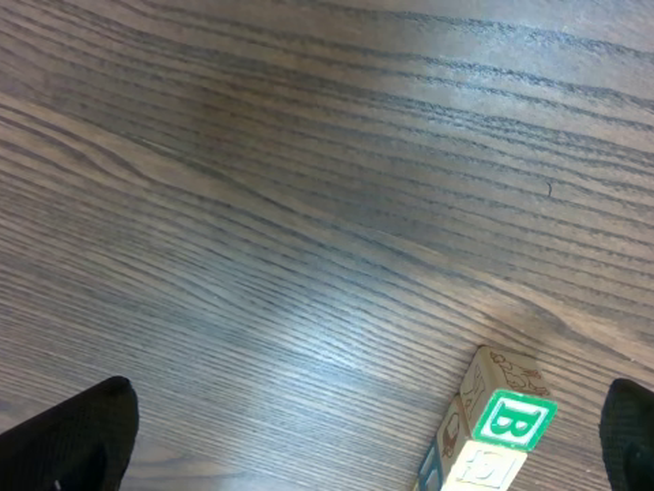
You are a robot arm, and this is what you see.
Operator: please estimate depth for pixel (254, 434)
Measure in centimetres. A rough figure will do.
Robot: I'd estimate 24 cm.
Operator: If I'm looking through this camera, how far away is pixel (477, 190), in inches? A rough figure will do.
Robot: Around 7 in.
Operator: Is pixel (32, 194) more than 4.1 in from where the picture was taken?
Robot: yes
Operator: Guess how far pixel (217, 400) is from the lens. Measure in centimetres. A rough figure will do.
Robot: Close to 23 cm.
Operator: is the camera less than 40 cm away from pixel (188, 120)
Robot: yes
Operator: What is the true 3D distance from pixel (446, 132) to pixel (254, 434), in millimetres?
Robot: Approximately 183 mm.
